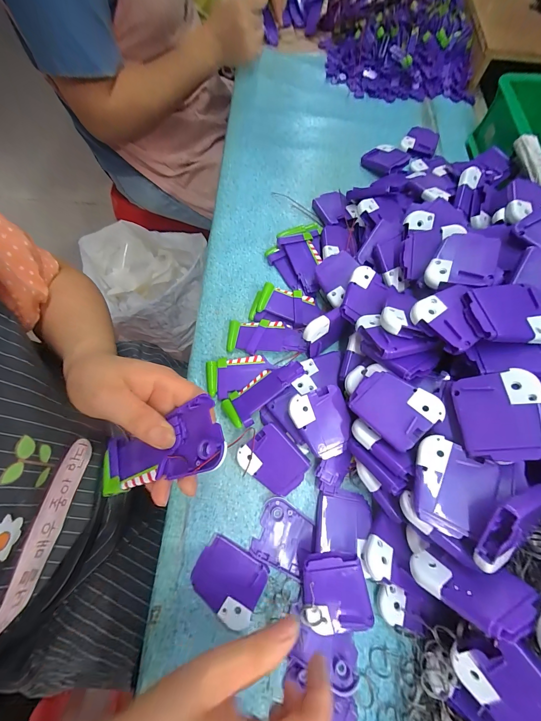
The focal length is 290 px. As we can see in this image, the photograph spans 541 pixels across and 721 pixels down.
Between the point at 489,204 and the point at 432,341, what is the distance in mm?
204

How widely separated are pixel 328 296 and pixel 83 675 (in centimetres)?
48.7

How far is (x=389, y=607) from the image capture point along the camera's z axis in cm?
23.8

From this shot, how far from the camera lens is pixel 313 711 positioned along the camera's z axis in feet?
0.526

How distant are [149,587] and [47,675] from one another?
0.145 meters

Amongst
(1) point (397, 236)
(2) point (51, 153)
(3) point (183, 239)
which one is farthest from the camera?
(2) point (51, 153)

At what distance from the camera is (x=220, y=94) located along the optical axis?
677mm

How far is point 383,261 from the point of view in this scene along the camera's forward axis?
30.4 cm

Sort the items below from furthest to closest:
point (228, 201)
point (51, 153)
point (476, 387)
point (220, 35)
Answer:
point (51, 153) → point (220, 35) → point (228, 201) → point (476, 387)

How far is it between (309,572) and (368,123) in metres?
0.586

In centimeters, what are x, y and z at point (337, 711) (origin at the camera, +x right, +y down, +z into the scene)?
(5.1, 27.0, 22.0)

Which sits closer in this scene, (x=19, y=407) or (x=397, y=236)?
(x=19, y=407)

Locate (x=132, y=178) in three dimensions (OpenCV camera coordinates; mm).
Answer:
(-326, -430, 678)

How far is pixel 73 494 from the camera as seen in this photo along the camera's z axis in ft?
0.932

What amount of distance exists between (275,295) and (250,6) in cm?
47.5

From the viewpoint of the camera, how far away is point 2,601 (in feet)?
0.725

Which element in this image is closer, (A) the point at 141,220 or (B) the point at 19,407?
(B) the point at 19,407

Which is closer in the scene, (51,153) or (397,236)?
(397,236)

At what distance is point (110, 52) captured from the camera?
0.438 m

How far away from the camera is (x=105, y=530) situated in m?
0.323

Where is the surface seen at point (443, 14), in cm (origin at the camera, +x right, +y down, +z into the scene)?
(28.0, -56.1, 46.5)

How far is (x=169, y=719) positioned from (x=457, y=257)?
1.231ft

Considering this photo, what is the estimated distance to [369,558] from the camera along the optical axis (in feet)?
0.756
